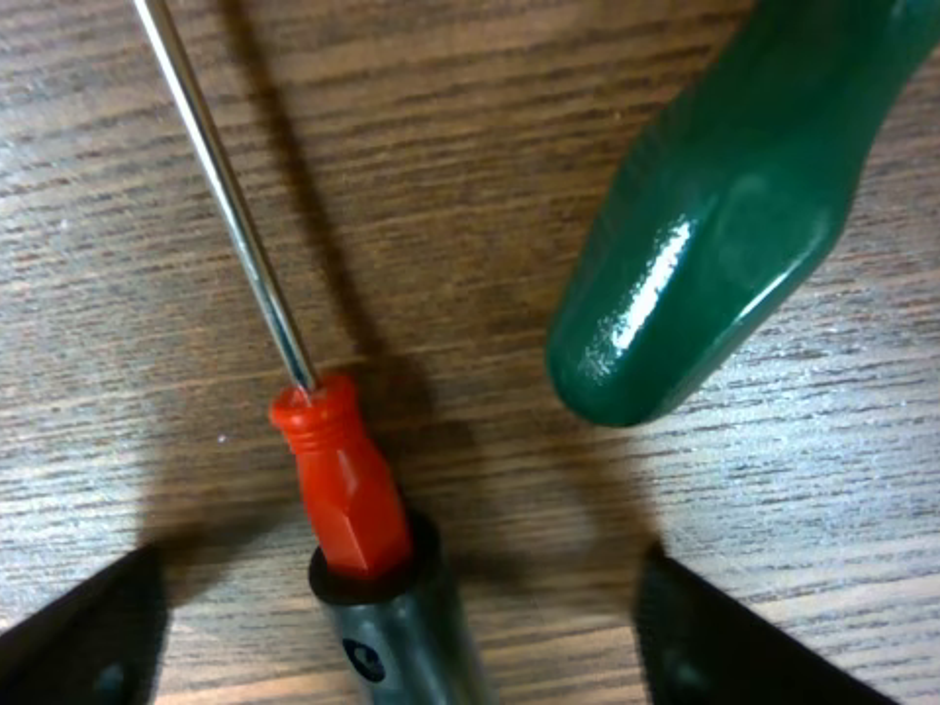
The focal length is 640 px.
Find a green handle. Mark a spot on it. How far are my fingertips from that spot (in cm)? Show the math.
Where the fingertips would meet: at (398, 583), depth: about 9.5 cm
Green handle: at (725, 208), depth: about 5.5 cm
Ahead = object depth - fingertip depth = 5.5 - 9.5 = -4.0 cm
Right of the fingertips: about 2.9 cm
Down from the fingertips: about -4.7 cm
Distance = sqrt(ahead^2 + right^2 + down^2) = sqrt((-4.0)^2 + 2.9^2 + (-4.7)^2) = 6.8 cm
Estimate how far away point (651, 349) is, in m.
0.062
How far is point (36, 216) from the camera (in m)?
0.073
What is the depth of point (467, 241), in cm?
7.4
